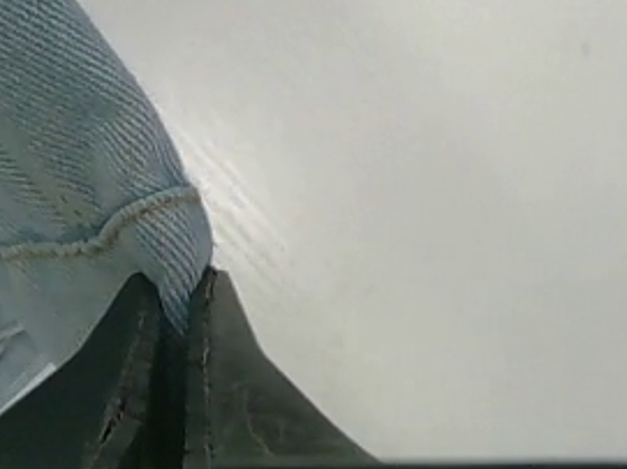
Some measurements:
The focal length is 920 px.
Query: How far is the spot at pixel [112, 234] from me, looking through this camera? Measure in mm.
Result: 139 millimeters
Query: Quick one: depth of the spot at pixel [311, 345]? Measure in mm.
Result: 342 millimeters
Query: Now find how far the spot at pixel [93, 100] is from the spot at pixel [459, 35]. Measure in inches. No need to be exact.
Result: 9 inches
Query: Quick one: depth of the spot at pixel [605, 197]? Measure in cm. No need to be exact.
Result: 37 centimeters
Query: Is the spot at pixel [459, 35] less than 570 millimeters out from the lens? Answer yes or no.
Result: yes
